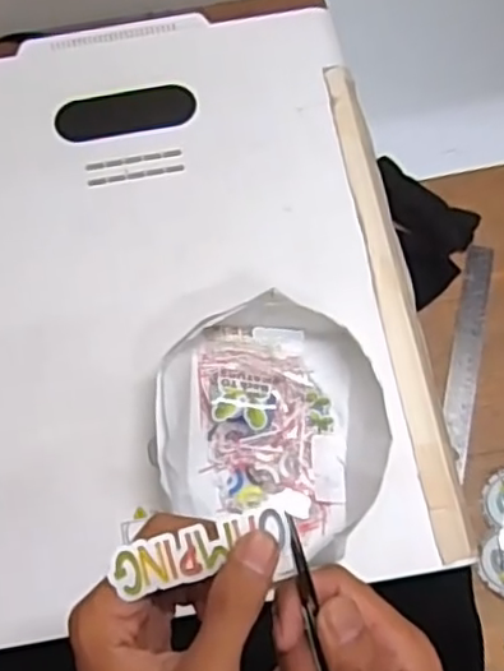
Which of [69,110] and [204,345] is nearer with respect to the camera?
[204,345]

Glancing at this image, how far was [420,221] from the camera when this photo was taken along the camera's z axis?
0.808 m

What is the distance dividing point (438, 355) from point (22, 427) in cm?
41.6

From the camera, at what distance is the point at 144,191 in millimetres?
656

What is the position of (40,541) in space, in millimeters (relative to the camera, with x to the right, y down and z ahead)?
(-159, 155, 561)

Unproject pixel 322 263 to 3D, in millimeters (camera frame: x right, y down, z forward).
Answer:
(56, -58, 633)

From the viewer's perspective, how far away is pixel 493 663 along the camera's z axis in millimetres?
679

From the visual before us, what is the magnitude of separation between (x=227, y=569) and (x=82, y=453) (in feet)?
0.997

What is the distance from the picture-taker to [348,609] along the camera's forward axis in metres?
0.316

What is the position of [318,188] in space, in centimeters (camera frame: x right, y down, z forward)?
(5.4, -12.2, 65.3)

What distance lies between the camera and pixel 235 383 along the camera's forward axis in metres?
0.579

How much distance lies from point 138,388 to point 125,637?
0.301 meters

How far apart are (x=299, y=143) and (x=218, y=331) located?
187 mm

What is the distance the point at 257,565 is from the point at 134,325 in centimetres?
33.9

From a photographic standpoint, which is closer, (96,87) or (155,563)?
(155,563)

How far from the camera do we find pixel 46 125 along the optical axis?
0.677 metres

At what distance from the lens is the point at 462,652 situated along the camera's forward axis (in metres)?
0.643

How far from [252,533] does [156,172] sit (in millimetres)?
423

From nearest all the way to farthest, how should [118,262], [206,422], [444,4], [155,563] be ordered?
[155,563], [206,422], [118,262], [444,4]

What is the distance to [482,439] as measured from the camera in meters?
0.766

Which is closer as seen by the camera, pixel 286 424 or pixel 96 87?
pixel 286 424

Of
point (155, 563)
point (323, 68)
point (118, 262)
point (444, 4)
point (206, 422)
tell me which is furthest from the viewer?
point (444, 4)

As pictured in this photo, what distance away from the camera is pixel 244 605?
29.7 cm
